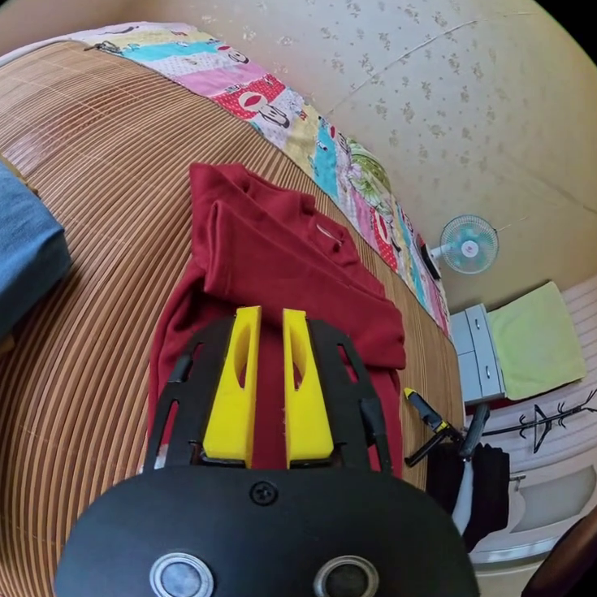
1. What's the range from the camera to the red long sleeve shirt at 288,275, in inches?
12.5 inches
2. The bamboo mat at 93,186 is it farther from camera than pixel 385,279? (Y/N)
N
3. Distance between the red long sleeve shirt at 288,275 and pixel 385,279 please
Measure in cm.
47.0 centimeters
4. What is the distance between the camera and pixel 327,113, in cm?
100.7 centimeters
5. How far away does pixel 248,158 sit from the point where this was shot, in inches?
15.8 inches
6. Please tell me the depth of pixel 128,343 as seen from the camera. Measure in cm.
16.5 centimeters
